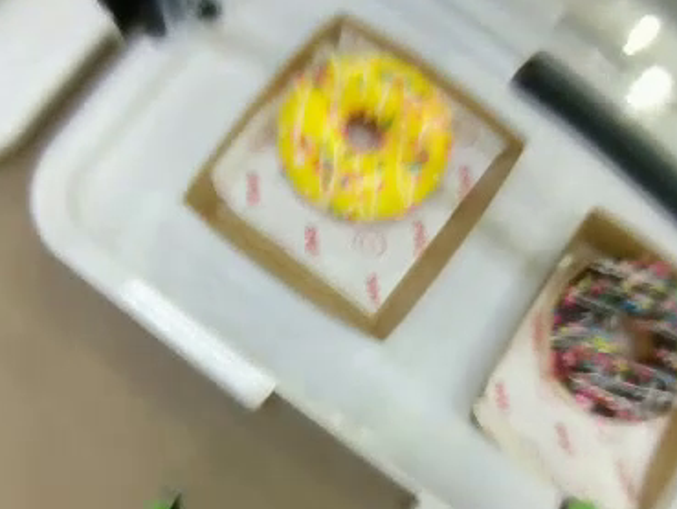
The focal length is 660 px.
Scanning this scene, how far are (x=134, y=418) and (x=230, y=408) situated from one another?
5.6 cm

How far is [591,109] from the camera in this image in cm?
18.4

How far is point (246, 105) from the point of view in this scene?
35.8 cm

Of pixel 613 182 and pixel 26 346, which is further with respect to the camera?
pixel 613 182

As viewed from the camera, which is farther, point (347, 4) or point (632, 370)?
point (347, 4)

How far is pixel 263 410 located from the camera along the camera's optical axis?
363 millimetres

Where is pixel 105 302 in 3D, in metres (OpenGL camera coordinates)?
(-0.134, -0.026, -0.365)

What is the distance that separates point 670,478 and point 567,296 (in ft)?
0.442

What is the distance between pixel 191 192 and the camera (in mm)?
348

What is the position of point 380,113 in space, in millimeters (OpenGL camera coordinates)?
(23, 77, -356)

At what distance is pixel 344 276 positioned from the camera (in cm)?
37.2

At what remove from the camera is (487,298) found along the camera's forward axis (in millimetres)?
375

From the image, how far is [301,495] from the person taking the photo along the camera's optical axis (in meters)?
0.357

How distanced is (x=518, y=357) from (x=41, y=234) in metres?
0.277

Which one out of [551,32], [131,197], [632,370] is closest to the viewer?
[632,370]

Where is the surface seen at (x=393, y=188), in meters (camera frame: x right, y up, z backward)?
(0.029, 0.036, -0.353)

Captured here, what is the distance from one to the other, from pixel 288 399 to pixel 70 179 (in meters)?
0.174

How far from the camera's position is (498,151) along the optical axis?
0.376 m

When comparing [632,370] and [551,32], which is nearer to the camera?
[632,370]

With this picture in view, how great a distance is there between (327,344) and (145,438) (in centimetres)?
11.7

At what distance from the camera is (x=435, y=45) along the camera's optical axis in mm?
395

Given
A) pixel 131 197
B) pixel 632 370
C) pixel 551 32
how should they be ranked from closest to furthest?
pixel 632 370, pixel 131 197, pixel 551 32

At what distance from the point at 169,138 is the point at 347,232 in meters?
0.117
